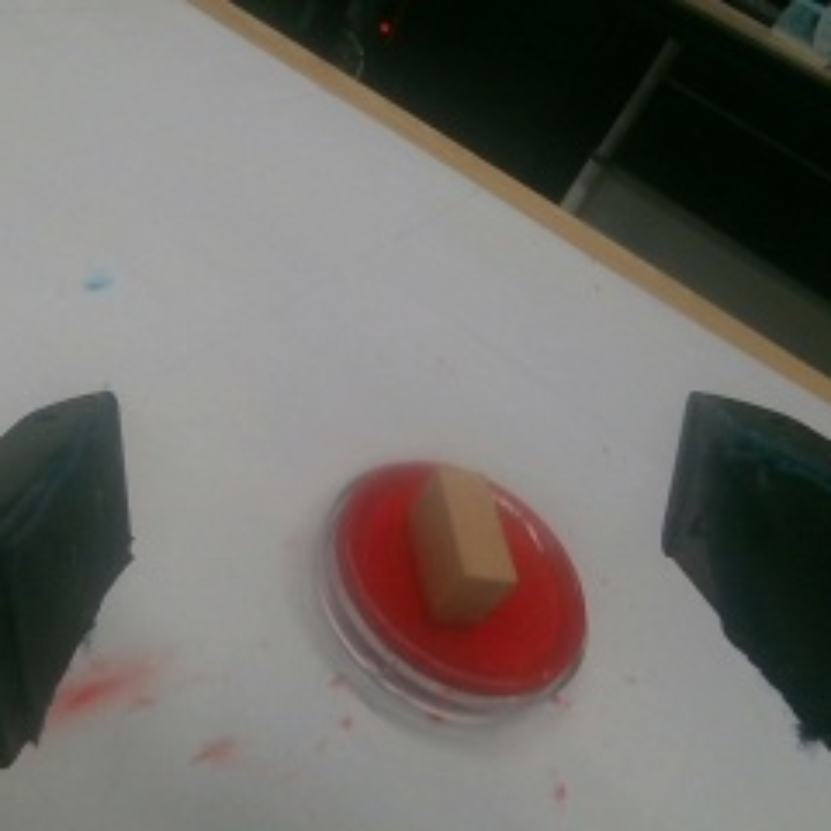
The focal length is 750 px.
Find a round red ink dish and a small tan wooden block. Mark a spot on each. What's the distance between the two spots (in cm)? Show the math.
Round red ink dish: pixel (469, 673), depth ≈ 18.5 cm
Small tan wooden block: pixel (465, 559), depth ≈ 18.2 cm
Difference across the image ≈ 2.9 cm
Depth difference = 18.5 − 18.2 = 0.3 cm
Distance = √(difference across the image² + depth difference²) = √(2.9² + 0.3²) = 2.9 cm
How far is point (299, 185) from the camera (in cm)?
37.1
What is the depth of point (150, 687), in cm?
17.1
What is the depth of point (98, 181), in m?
0.31
